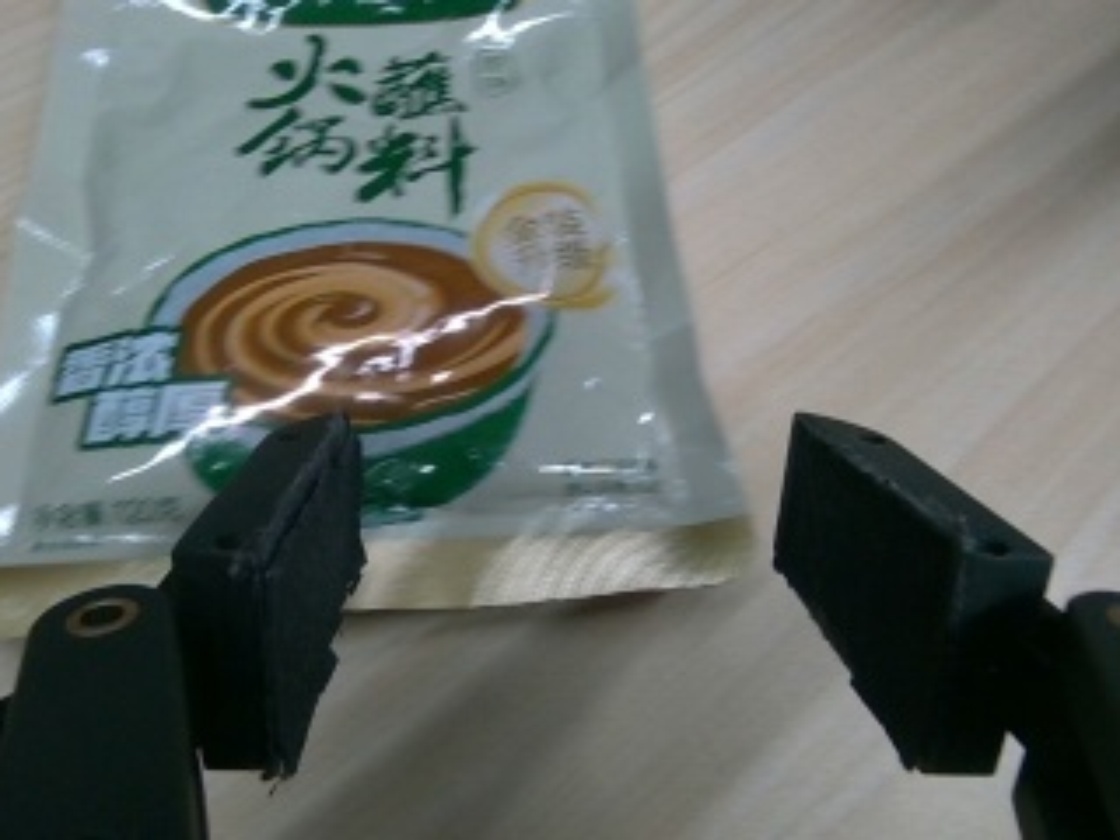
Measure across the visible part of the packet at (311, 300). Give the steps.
Real size ≈ 13.1 cm
Endpoints: (5, 319), (680, 279)
Size in pixels = sqrt((680 - 5)^2 + (319 - 279)^2) = 676 px
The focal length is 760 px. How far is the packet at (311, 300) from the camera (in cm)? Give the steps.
Distance = focal length * real size / size in pixels = 760 * 13.1 / 676 = 14.7 cm
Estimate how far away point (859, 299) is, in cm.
16.0
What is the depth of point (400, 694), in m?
0.123
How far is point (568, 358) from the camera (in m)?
0.136
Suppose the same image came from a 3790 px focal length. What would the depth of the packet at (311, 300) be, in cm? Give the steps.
Distance = focal length * real size / size in pixels = 3790 * 13.1 / 676 = 73.4 cm
